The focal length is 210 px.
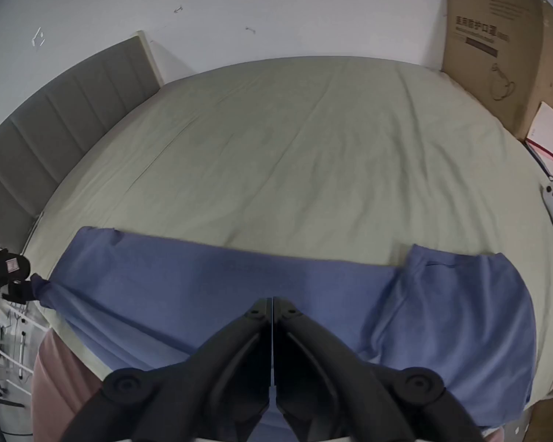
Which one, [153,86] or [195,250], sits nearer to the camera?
[195,250]

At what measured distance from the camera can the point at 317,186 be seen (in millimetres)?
261

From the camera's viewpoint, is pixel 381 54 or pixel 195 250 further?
pixel 381 54

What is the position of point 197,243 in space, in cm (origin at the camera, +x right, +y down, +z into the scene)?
(-9.2, 2.7, 22.9)

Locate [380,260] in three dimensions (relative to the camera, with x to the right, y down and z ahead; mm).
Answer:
(105, 40, 192)

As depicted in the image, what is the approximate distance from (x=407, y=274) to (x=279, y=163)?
221mm

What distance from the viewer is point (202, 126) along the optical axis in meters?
0.418

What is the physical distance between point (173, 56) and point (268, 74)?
0.679 m

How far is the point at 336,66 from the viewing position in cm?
59.0

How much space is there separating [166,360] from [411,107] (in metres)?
0.604

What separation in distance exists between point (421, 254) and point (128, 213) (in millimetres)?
405

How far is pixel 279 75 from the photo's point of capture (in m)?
0.572

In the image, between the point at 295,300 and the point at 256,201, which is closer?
the point at 295,300

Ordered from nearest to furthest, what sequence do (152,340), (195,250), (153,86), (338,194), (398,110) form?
(152,340)
(195,250)
(338,194)
(398,110)
(153,86)

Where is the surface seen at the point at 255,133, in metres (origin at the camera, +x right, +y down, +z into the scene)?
(-0.038, -0.159, 0.358)

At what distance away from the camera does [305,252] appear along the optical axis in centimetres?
21.0

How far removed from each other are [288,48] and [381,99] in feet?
2.142

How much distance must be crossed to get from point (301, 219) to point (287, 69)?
0.665 meters

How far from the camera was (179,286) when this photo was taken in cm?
19.4

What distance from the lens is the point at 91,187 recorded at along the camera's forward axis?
1.223ft

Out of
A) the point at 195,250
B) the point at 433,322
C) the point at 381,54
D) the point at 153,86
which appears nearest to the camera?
the point at 433,322

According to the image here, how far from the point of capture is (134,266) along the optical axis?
21.6 cm

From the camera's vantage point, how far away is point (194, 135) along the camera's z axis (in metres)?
0.399
